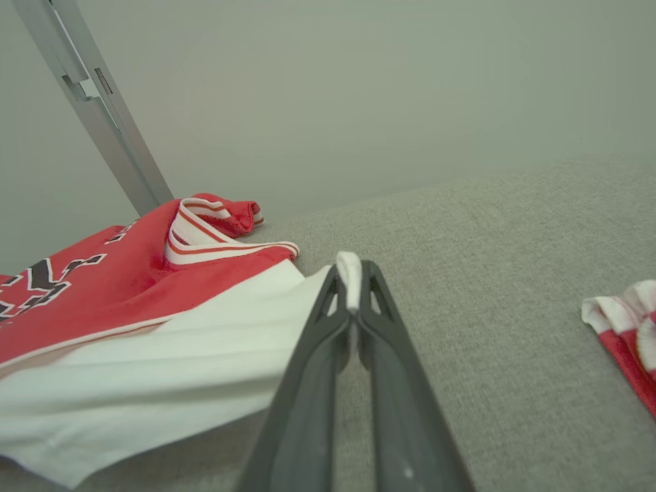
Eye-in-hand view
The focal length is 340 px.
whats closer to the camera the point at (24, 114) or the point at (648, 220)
the point at (648, 220)
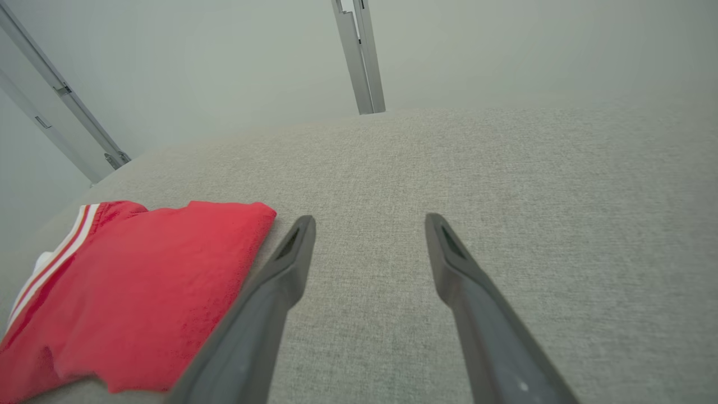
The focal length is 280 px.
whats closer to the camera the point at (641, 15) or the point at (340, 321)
the point at (340, 321)
